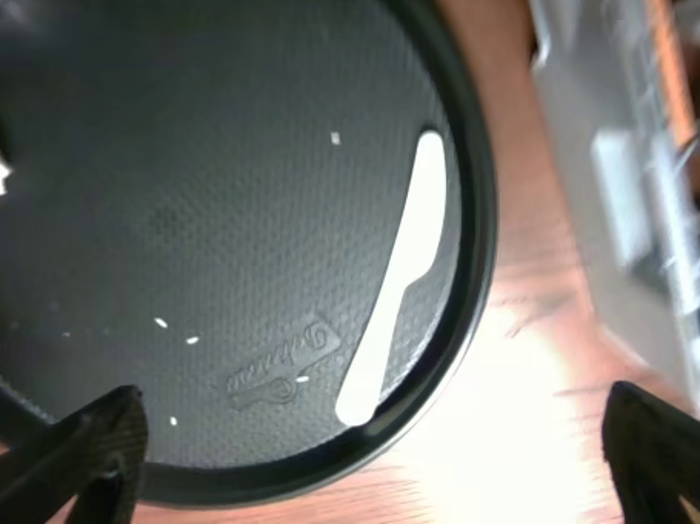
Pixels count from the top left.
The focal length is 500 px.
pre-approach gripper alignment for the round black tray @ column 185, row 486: 12 cm left; 21 cm down
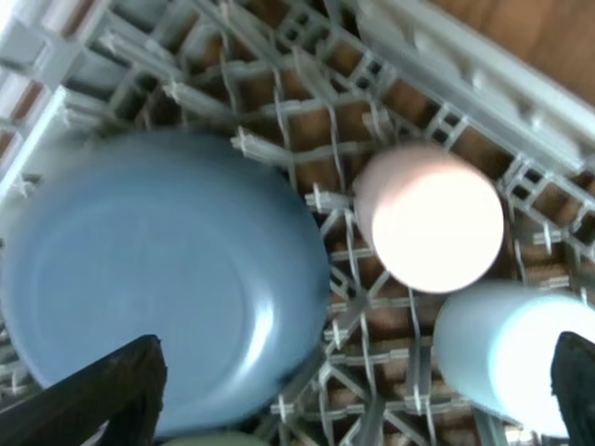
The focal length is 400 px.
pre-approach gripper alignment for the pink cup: 3 cm right; 0 cm up
